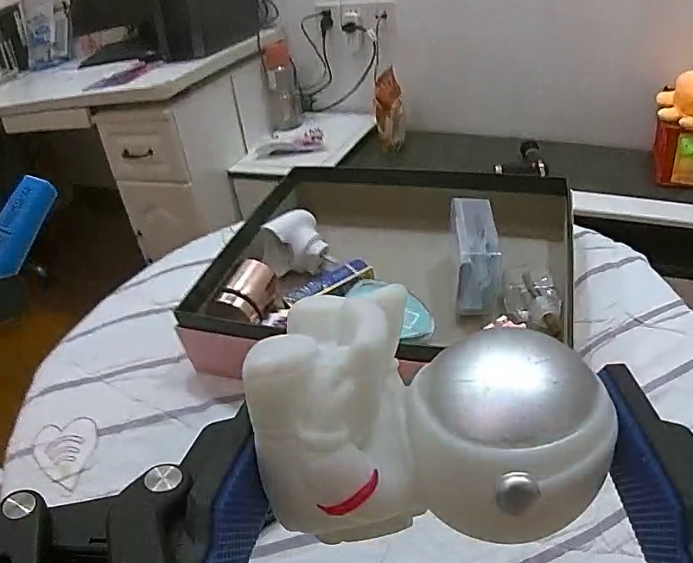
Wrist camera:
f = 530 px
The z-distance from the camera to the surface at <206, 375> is 0.403 m.
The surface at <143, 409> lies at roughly 0.380 m from the camera.
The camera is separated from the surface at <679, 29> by 1.034 m.
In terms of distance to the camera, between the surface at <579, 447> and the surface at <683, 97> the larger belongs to the surface at <683, 97>.
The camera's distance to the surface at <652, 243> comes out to 1.055 m.
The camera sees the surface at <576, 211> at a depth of 1.069 m.
